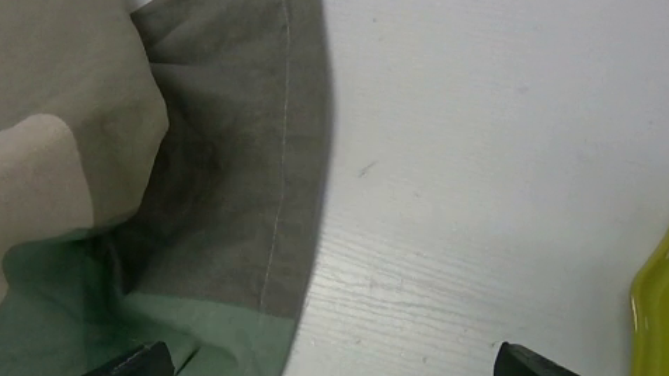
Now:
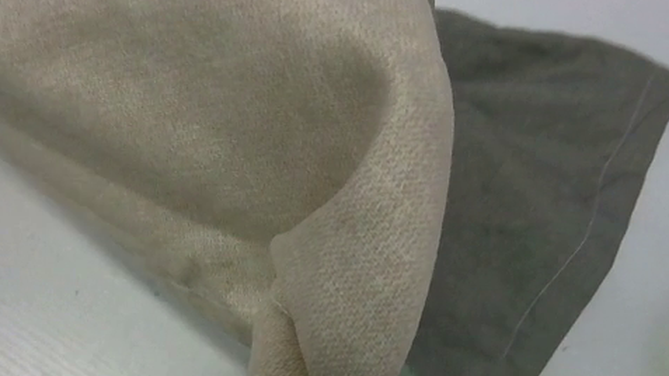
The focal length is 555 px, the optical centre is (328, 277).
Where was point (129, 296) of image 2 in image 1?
out of view
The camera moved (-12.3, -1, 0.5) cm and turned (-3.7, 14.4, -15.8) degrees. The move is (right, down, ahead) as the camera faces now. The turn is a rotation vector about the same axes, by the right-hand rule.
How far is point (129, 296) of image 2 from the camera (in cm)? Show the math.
Match in image 1: out of view, so can't triangulate
Estimated depth ≈ 27.3 cm
